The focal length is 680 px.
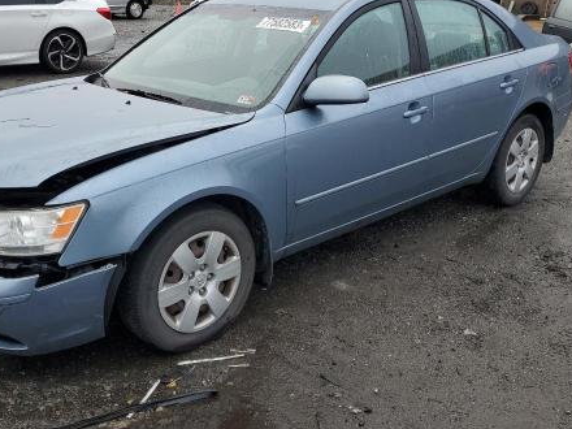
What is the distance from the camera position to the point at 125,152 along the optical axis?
9.18 ft

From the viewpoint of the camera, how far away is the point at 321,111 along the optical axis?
3480mm

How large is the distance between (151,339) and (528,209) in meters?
3.41

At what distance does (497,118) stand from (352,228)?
4.82 ft

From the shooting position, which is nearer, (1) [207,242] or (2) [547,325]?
(1) [207,242]

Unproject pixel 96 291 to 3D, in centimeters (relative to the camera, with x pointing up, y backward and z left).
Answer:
(-31, -269, 76)

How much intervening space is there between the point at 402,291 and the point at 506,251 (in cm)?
101

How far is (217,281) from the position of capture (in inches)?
125

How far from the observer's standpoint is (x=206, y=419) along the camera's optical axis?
2.74 metres

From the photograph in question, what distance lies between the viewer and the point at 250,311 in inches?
142

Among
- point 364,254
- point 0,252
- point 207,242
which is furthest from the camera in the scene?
point 364,254

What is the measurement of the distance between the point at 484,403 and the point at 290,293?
1.24 m

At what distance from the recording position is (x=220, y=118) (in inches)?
125

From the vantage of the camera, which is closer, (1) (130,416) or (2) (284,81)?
(1) (130,416)

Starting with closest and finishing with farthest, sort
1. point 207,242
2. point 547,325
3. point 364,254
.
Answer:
point 207,242 → point 547,325 → point 364,254

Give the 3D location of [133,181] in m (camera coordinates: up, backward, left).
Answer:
(0.13, -2.73, 0.62)

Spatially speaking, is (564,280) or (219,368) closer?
(219,368)

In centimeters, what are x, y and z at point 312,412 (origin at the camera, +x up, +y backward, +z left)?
(-80, -282, -11)

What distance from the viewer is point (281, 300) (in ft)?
12.3

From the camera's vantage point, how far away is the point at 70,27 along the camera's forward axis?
10073 mm

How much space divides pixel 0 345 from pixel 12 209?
56 centimetres

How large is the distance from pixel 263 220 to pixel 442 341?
1.06 m

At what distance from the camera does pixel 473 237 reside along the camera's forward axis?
473 cm
